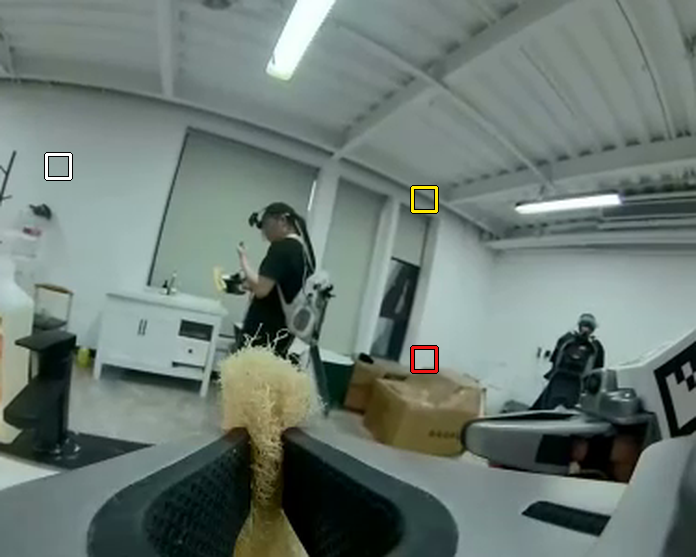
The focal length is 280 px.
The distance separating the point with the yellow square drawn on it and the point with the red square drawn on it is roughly 2.28 metres.
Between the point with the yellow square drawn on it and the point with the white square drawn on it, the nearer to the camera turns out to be the point with the white square drawn on it.
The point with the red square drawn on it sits 4.16 metres from the camera.
